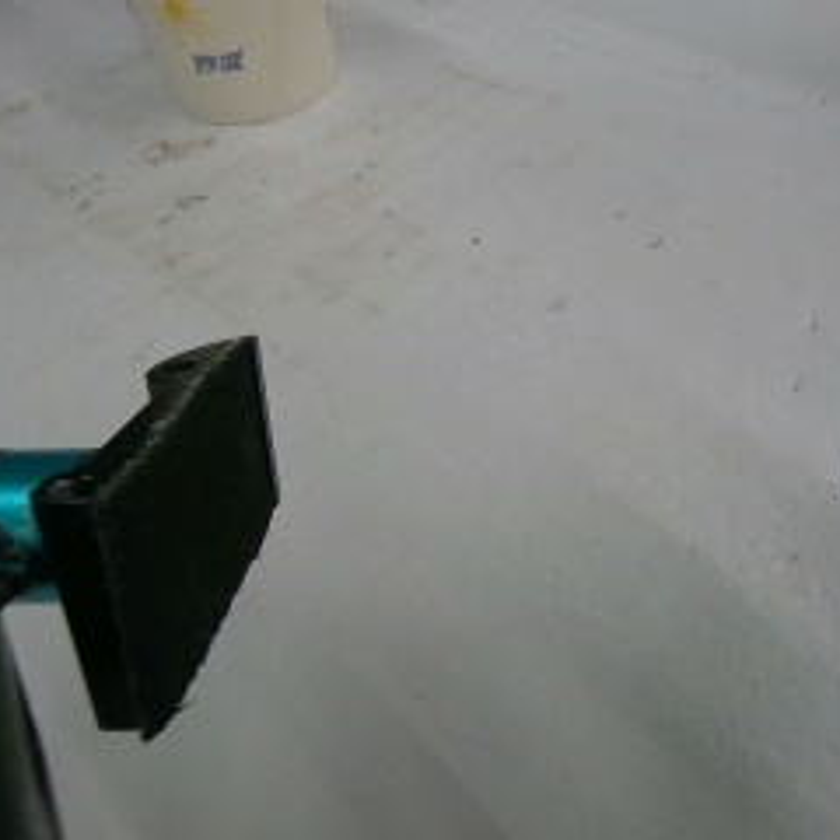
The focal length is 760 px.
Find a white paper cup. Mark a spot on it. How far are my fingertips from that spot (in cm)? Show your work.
Where the fingertips would meet: pixel (563, 463), depth ≈ 11.2 cm
White paper cup: pixel (243, 50), depth ≈ 22.0 cm
Ahead = object depth − fingertip depth = 22.0 − 11.2 = 10.8 cm
Right of the fingertips ≈ -8.4 cm
Down from the fingertips ≈ -11.4 cm
Straight-line distance = √(ahead² + right² + down²) = √(10.8² + (-8.4)² + (-11.4)²) = 17.8 cm
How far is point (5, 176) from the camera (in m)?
0.225
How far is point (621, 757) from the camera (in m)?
0.108
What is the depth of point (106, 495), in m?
0.067
